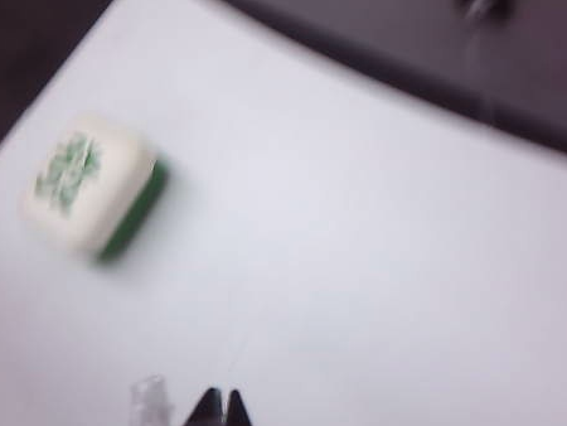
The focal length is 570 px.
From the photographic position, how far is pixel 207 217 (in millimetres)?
470

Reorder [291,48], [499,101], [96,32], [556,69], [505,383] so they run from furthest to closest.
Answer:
1. [499,101]
2. [556,69]
3. [96,32]
4. [291,48]
5. [505,383]

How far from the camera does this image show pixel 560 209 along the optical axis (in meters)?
0.389

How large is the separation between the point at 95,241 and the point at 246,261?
0.381ft

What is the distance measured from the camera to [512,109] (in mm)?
1071

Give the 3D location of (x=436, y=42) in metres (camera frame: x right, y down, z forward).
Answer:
(0.278, -0.310, 1.030)

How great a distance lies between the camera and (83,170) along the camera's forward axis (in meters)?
0.446

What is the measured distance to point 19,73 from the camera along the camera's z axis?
163.7cm

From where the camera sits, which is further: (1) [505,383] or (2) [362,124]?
(2) [362,124]

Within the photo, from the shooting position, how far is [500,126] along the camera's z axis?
1.128 meters

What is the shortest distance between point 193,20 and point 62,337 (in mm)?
317

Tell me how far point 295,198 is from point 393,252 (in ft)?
0.292

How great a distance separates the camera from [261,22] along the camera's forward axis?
54.93 inches

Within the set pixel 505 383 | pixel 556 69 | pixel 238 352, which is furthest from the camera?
pixel 556 69

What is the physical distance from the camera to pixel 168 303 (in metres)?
0.451

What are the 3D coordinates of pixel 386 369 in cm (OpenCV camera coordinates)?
(6.7, 10.3, 38.5)

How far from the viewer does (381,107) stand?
0.458 meters

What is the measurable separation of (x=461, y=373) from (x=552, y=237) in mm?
108

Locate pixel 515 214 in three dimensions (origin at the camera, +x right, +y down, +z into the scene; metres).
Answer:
(0.159, 0.001, 0.396)

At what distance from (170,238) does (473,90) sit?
81.7 cm

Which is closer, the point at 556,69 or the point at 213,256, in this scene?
the point at 213,256

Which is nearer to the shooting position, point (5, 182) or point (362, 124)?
point (362, 124)

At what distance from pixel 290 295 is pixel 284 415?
0.265ft
